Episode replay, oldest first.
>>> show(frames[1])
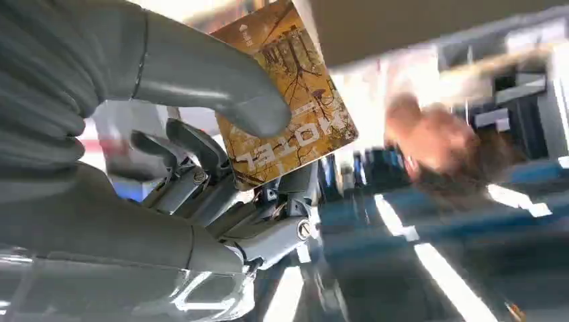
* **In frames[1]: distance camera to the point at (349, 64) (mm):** 203
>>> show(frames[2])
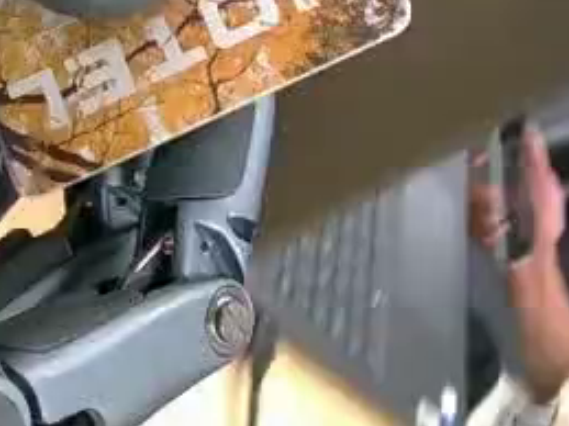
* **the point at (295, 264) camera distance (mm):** 536
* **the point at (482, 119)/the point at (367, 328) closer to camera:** point at (482, 119)
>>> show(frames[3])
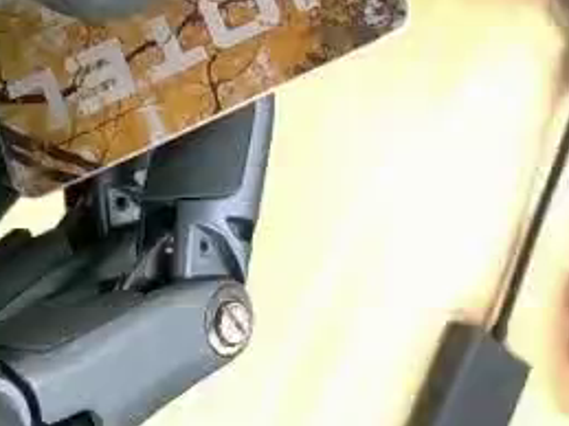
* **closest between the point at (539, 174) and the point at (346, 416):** point at (346, 416)
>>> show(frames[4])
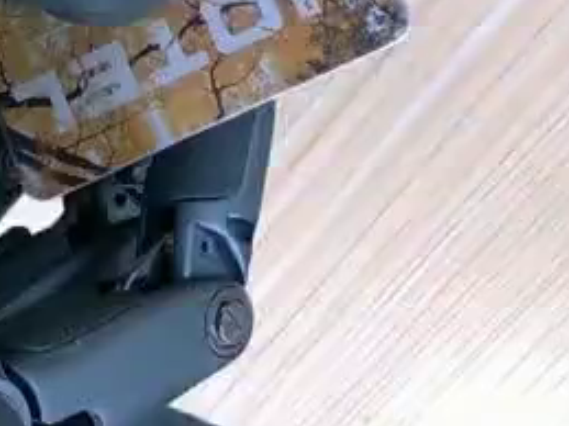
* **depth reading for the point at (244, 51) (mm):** 118
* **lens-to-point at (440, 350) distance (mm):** 280
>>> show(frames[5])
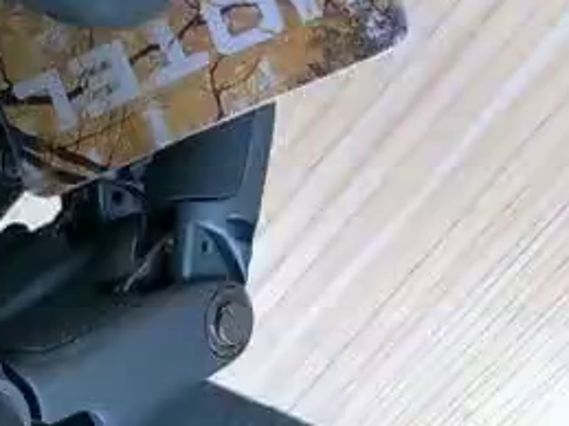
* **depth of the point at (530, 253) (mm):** 235
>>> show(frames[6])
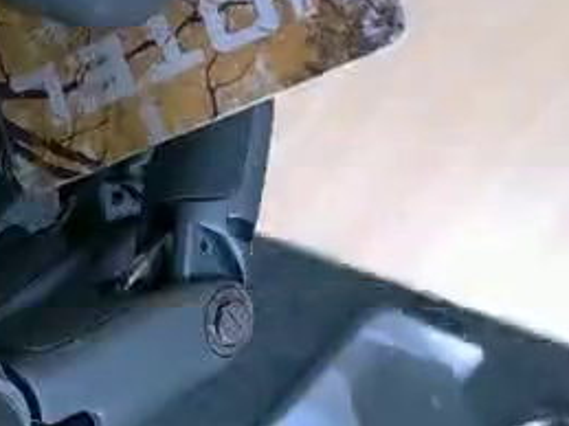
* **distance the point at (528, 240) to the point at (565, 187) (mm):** 22
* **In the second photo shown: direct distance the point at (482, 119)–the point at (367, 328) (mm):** 257
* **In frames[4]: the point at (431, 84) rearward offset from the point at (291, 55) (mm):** 110
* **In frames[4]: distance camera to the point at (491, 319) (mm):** 280
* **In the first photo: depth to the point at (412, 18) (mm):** 197
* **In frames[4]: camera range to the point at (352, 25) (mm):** 117
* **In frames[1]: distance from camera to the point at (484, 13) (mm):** 185
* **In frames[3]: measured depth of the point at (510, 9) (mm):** 423
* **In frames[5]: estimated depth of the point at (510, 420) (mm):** 268
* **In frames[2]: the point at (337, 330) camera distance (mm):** 556
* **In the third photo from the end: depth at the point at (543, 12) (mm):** 227
